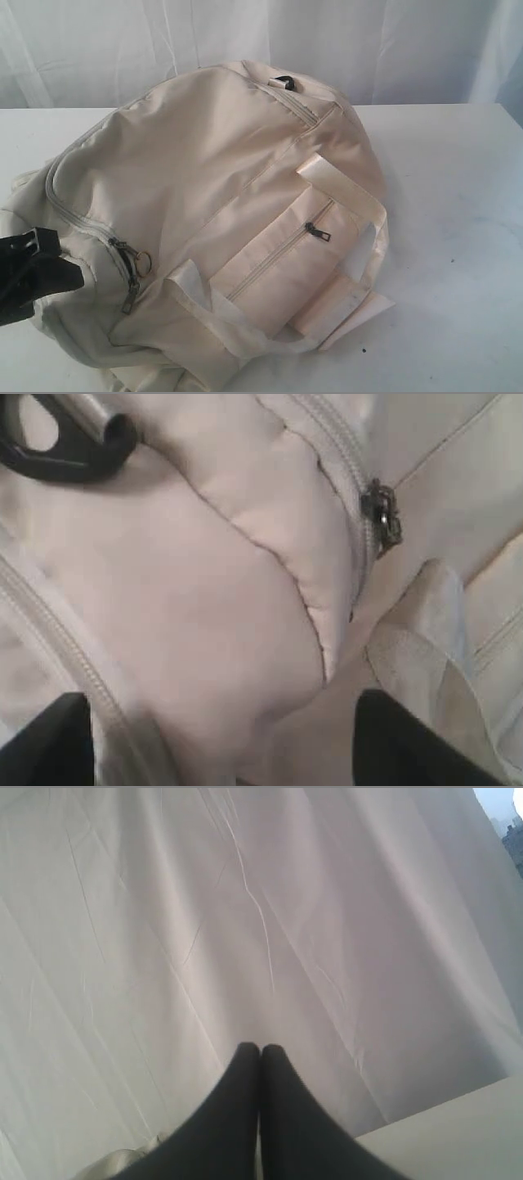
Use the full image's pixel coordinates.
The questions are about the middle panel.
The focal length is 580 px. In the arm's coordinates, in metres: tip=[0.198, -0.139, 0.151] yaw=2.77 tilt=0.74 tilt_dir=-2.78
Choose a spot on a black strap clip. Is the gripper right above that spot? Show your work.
Black strap clip: at (37, 425)
Going straight down, the gripper lands at: (176, 722)
Gap right in the picture: about -0.030 m
Gap up in the picture: about 0.068 m
Picture right, in the arm's axes = (cos(yaw), sin(yaw)) = (cos(2.77), sin(2.77)) = (-0.932, 0.363)
Picture up, in the arm's axes = (-sin(yaw), cos(yaw)) = (-0.363, -0.932)
Move = gap right * picture right + gap up * picture up = -0.030 * (-0.932, 0.363) + 0.068 * (-0.363, -0.932) = (0.003, -0.074) m
Target = tip + move = (0.198, -0.139) + (0.003, -0.074) = (0.201, -0.213) m
Length of the move = sqrt(0.003^2 + (-0.074)^2) = 0.074 m
Lined up (within 0.02 m)? 0.074 >= 0.02, so no
